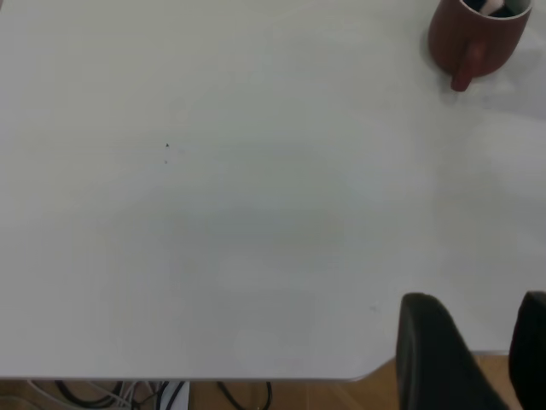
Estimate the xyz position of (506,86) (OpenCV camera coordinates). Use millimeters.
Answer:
(247, -136, 574)

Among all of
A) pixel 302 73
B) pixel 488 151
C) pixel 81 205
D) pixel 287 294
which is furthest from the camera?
pixel 302 73

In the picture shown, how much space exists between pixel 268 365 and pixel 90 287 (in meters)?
0.17

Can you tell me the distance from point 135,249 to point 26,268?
9.6 centimetres

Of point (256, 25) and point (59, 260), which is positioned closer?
point (59, 260)

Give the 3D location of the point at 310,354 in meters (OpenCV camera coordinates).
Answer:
(0.027, 0.122, 0.448)

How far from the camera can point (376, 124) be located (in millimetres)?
549

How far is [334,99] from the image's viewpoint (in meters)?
0.56

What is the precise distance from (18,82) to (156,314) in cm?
30.3

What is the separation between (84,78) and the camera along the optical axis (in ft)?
1.86

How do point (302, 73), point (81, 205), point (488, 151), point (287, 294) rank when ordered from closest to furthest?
point (287, 294) → point (81, 205) → point (488, 151) → point (302, 73)

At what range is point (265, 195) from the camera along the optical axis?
1.676 ft

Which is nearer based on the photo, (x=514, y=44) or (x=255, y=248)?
(x=255, y=248)

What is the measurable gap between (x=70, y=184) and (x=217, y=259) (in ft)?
0.54

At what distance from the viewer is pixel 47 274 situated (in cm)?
47.2

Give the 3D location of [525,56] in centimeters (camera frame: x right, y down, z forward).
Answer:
(27.7, -17.4, 59.3)

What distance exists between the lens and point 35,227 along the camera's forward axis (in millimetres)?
491

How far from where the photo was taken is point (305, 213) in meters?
0.50

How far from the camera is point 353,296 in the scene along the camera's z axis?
469 mm

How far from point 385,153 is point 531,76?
19.7cm

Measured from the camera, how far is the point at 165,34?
595 millimetres

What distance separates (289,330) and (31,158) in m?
0.31
